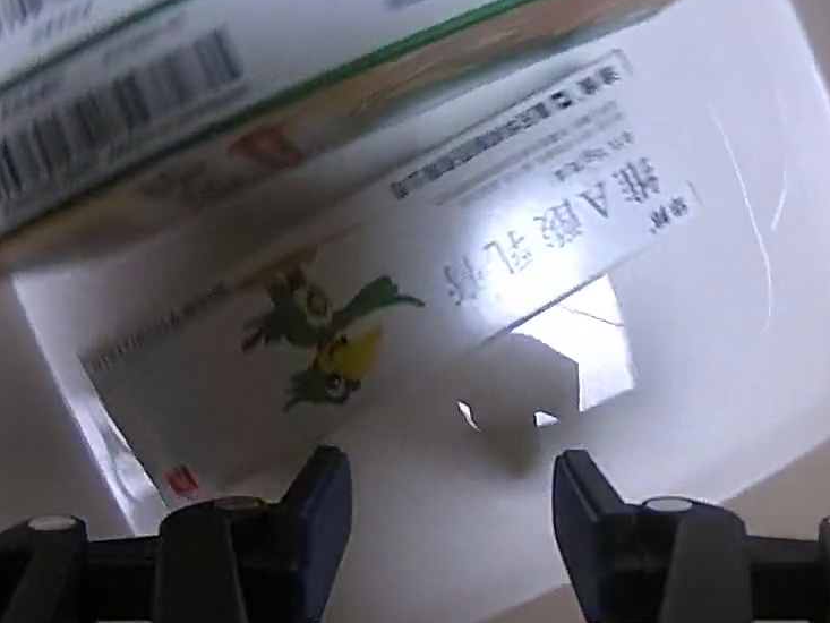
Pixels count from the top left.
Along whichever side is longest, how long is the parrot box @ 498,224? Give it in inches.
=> 5.7 in
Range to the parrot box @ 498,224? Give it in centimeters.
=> 19.1 cm
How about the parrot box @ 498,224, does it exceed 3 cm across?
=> yes
